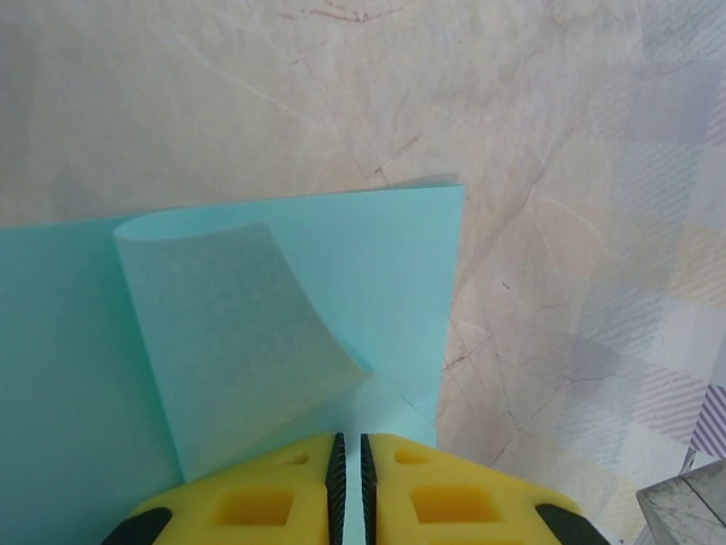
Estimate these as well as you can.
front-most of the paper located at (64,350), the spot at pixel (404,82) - The paper located at (64,350).
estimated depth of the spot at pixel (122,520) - 6 centimetres.
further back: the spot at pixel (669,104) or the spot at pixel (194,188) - The spot at pixel (669,104).
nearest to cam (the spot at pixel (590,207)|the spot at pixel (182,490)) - The spot at pixel (182,490).
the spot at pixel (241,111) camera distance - 6 centimetres.
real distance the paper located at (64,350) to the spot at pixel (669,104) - 21 centimetres.
